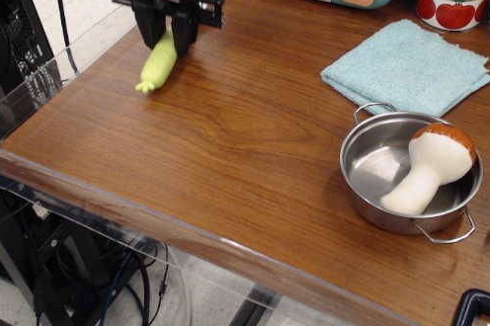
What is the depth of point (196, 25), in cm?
54.3
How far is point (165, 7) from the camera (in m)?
0.52
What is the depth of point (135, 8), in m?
0.51
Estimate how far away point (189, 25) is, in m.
0.51
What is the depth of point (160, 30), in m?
0.55
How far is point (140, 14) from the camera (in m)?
0.52
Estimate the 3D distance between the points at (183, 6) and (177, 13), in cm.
0.8
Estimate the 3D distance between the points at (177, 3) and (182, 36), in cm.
2.8
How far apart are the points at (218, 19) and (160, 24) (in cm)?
7.0
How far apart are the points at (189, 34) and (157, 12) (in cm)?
3.4
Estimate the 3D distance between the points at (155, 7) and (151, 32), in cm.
2.5
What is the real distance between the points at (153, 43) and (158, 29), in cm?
1.5
